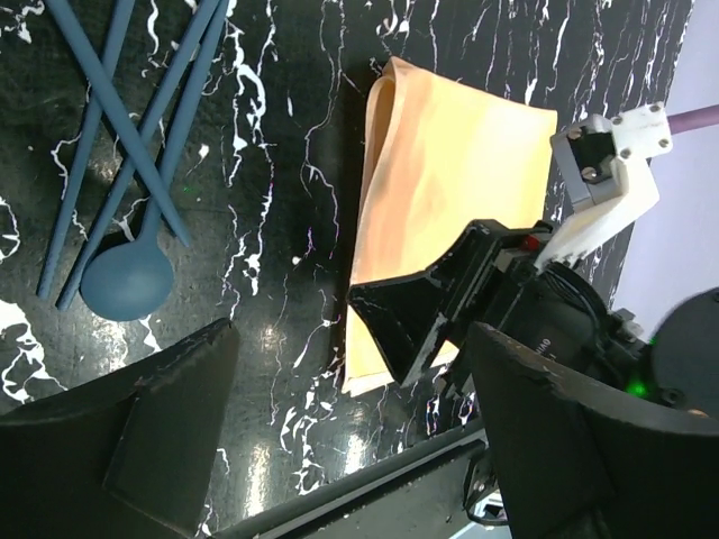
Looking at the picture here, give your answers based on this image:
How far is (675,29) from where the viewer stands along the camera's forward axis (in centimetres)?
60.6

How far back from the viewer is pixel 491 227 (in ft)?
0.670

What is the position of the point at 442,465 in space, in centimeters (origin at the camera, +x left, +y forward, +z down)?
(-9.0, 48.6, 21.4)

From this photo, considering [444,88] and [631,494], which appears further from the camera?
[444,88]

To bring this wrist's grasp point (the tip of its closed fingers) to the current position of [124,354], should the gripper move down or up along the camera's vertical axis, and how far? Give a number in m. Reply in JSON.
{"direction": "down", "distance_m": 0.024}

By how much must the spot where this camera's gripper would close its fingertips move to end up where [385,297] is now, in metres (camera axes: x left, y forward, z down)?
(-0.016, 0.110, -0.006)

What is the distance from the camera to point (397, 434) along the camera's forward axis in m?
0.417

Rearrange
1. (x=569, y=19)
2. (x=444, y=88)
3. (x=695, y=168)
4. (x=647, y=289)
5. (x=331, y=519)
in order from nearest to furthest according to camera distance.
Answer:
(x=444, y=88) < (x=331, y=519) < (x=569, y=19) < (x=695, y=168) < (x=647, y=289)

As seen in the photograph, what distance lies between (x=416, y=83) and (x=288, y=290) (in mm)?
172

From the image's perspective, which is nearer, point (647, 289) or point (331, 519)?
point (331, 519)

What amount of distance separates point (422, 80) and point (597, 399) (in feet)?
0.928

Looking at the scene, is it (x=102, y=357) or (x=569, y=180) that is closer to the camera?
(x=569, y=180)

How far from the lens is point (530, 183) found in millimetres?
448

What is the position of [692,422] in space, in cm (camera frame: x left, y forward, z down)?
(-5.0, 6.6, 2.3)

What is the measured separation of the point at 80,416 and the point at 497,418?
0.319 ft

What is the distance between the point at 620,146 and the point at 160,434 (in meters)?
0.202

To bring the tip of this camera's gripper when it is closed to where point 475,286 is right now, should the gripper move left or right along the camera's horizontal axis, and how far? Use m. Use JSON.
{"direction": "right", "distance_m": 0.057}

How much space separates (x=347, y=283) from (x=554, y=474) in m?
0.248

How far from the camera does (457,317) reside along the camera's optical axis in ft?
0.730

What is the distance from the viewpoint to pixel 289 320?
299 millimetres

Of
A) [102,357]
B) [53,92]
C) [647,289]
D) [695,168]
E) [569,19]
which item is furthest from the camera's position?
[647,289]

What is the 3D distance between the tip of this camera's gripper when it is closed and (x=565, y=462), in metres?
0.081

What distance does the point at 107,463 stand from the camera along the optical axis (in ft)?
0.236

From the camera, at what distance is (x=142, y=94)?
0.208 metres

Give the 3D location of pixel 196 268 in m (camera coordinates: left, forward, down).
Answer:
(0.094, 0.248, -0.003)

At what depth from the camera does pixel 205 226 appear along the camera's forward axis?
0.803 feet

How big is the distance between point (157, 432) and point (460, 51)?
346 mm
